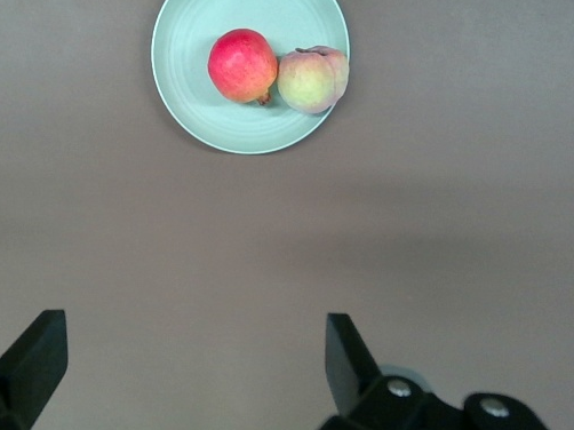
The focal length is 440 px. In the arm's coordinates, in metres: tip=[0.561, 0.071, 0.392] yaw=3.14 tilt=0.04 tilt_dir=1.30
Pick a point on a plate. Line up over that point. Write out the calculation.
Plate: at (204, 0)
Where the gripper would land: (220, 161)
Error right in the picture ≈ -0.015 m
Error up in the picture ≈ 0.190 m
Picture right, in the arm's axes = (cos(yaw), sin(yaw)) = (cos(3.14), sin(3.14)) = (-1.000, 0.002)
Picture up, in the arm's axes = (-sin(yaw), cos(yaw)) = (-0.002, -1.000)
Move = error right · picture right + error up · picture up = -0.015 · (-1.000, 0.002) + 0.190 · (-0.002, -1.000) = (0.015, -0.190) m
Target = tip + move = (0.561, 0.071) + (0.015, -0.190) = (0.576, -0.119) m
Distance to move = √(0.015² + (-0.190)²) = 0.191 m
Lined up to begin with (within 0.02 m)? 0.191 ≥ 0.02, so no
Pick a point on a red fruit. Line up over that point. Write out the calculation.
Red fruit: at (240, 66)
Where the gripper would land: (220, 161)
Error right in the picture ≈ 0.025 m
Error up in the picture ≈ 0.110 m
Picture right, in the arm's axes = (cos(yaw), sin(yaw)) = (cos(3.14), sin(3.14)) = (-1.000, 0.002)
Picture up, in the arm's axes = (-sin(yaw), cos(yaw)) = (-0.002, -1.000)
Move = error right · picture right + error up · picture up = 0.025 · (-1.000, 0.002) + 0.110 · (-0.002, -1.000) = (-0.025, -0.110) m
Target = tip + move = (0.561, 0.071) + (-0.025, -0.110) = (0.536, -0.039) m
Distance to move = √((-0.025)² + (-0.110)²) = 0.113 m
Lined up to begin with (within 0.02 m)? 0.113 ≥ 0.02, so no
